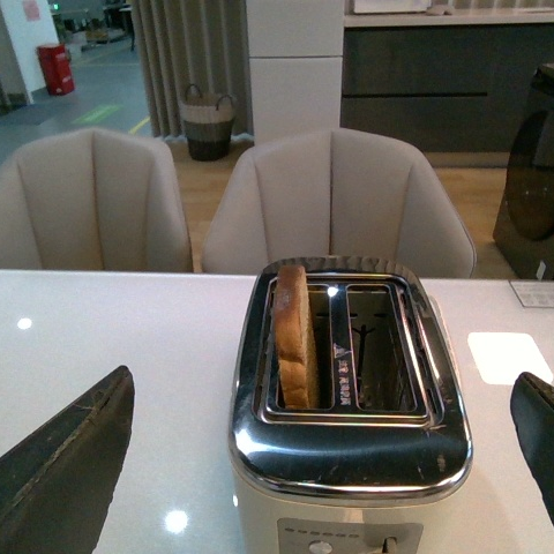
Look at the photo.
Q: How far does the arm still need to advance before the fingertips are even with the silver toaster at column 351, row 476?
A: 3.6 in along the approach axis.
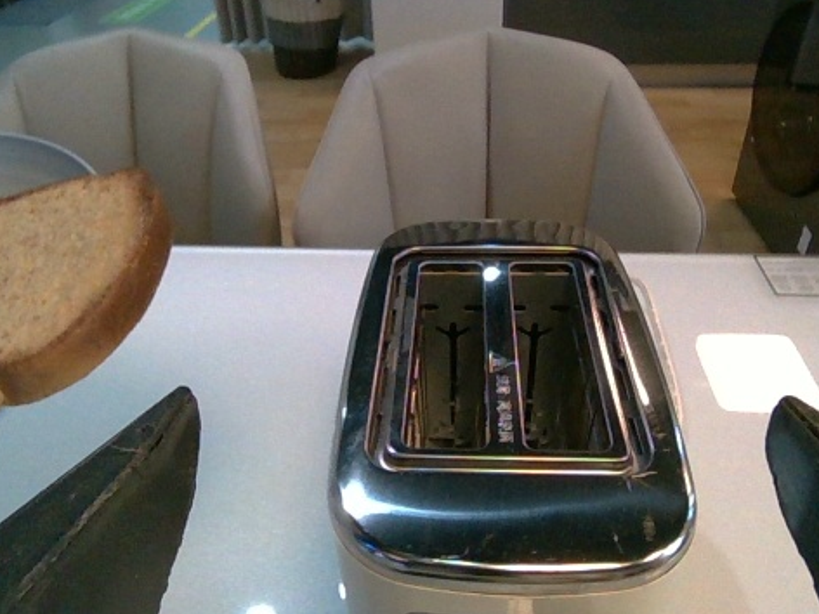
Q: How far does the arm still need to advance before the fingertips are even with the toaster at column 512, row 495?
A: 4.6 in along the approach axis.
